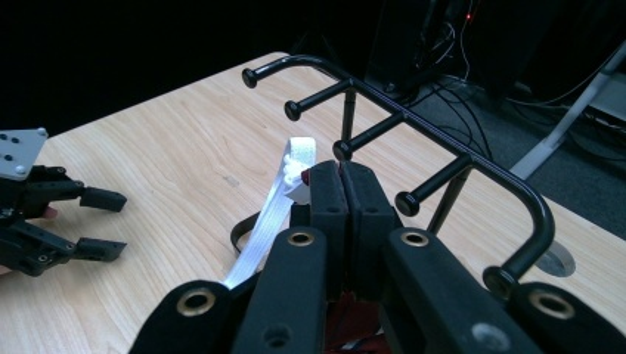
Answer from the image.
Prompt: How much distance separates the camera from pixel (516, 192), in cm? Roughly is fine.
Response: Approximately 15 cm

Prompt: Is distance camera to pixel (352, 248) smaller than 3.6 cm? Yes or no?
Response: No

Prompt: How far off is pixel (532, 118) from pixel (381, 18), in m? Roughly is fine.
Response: Approximately 1.00 m

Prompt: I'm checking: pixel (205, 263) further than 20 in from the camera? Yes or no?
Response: No

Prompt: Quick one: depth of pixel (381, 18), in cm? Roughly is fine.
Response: Approximately 125 cm

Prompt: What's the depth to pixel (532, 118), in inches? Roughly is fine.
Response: Approximately 65 in

